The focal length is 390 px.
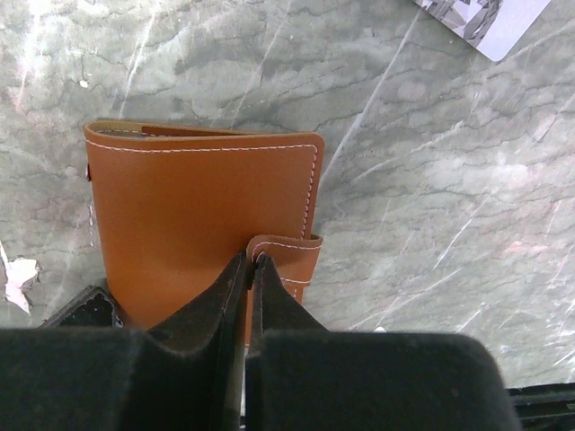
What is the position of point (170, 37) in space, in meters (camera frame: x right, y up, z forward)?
(-0.036, 0.054, 0.115)

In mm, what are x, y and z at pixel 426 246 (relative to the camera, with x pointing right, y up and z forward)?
(65, -15, 186)

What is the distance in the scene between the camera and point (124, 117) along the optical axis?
0.413 ft

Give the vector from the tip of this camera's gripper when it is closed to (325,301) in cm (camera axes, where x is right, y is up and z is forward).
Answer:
(3.3, -2.5, 4.7)

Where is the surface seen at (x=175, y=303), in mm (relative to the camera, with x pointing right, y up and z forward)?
(-45, -36, 155)

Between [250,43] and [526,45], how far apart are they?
9.6cm

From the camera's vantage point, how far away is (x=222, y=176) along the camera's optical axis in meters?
0.128

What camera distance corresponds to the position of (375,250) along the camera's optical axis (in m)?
0.182

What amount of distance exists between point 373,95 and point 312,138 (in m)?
0.028

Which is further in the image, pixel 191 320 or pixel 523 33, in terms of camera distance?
pixel 523 33

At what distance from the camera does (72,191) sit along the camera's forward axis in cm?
13.8

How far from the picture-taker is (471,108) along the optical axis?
14.8 cm

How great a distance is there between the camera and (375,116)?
0.143m

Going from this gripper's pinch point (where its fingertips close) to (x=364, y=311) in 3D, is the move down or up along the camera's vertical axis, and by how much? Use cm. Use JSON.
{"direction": "down", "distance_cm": 3.2}

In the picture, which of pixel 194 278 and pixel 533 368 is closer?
pixel 194 278

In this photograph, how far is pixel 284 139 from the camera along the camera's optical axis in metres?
0.129

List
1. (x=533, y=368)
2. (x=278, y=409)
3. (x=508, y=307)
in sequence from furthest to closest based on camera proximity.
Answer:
1. (x=533, y=368)
2. (x=508, y=307)
3. (x=278, y=409)

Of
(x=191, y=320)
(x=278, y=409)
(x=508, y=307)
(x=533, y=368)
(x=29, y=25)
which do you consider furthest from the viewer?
(x=533, y=368)

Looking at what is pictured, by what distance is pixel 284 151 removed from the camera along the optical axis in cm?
13.0

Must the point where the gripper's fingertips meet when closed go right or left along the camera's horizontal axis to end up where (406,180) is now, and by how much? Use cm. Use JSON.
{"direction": "right", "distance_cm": 6.3}

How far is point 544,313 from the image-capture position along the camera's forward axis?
0.775ft

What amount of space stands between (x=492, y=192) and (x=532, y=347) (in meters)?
0.141

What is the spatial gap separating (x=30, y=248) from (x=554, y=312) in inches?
10.92

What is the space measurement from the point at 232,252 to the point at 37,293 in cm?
9.0

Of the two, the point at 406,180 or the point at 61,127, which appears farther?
the point at 406,180

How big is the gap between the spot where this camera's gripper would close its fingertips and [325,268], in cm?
4.7

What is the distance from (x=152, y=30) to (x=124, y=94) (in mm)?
22
